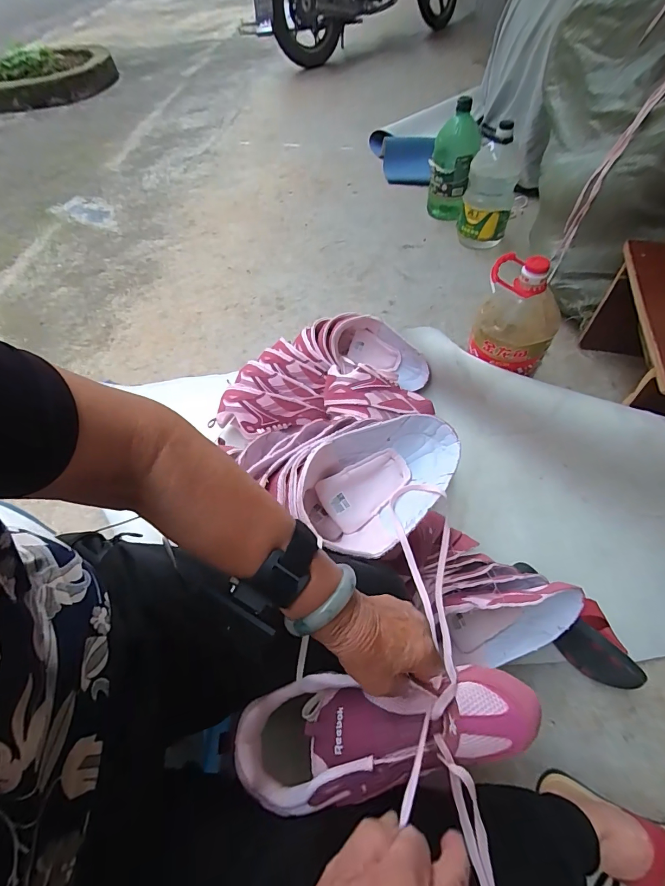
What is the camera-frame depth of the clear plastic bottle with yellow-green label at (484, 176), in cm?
126.6
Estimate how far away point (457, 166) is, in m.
1.304
